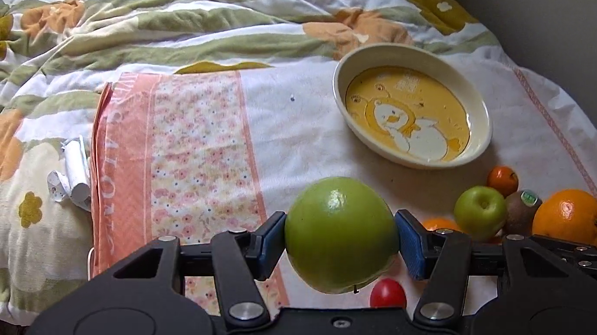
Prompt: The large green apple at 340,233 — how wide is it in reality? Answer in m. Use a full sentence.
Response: To grasp the large green apple at 340,233, the gripper must open about 0.048 metres.

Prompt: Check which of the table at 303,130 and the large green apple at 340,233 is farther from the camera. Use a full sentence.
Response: Out of the table at 303,130 and the large green apple at 340,233, the one further from the camera is the table.

